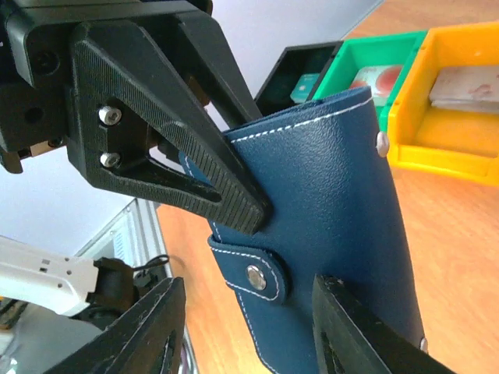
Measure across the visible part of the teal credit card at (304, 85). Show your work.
Physical size ≈ 6.1 cm
Endpoints: (295, 102), (311, 73)
Size in the image = √((311 − 295)² + (102 − 73)²) = 33 px
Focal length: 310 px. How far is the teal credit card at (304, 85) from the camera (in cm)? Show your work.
Depth = focal length × physical size ÷ size in the image = 310 × 6.1 ÷ 33 = 57.3 cm
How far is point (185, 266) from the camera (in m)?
0.538
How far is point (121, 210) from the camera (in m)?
0.744
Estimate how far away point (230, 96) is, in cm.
11.0
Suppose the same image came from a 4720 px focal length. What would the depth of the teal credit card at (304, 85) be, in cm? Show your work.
Depth = focal length × physical size ÷ size in the image = 4720 × 6.1 ÷ 33 = 872.5 cm
